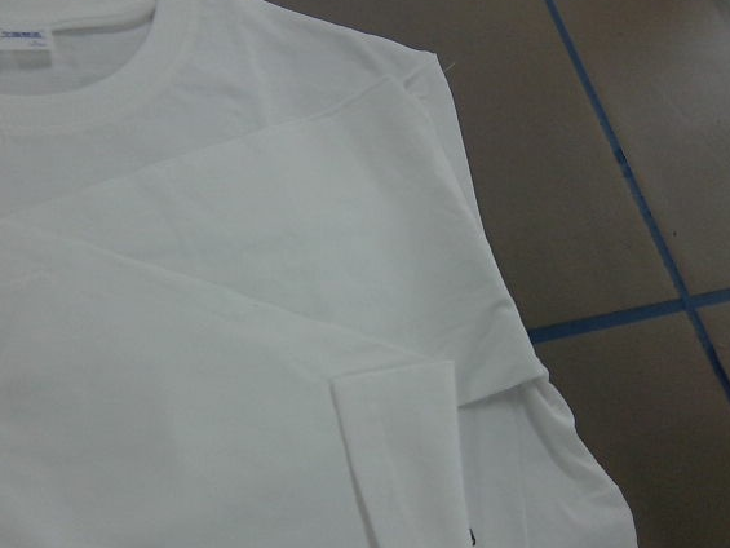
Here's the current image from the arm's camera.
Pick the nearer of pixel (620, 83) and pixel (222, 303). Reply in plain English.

Pretty sure it's pixel (222, 303).

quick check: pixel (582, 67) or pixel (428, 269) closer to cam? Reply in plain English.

The nearer one is pixel (428, 269).

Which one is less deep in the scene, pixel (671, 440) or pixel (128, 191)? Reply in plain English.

That would be pixel (128, 191).

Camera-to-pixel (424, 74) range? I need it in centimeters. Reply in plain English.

About 44.6 cm from the camera.

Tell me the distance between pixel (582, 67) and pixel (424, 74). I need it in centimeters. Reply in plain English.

The distance is about 16.9 cm.

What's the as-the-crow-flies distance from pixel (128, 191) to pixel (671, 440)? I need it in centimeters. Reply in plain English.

roughly 37.4 cm

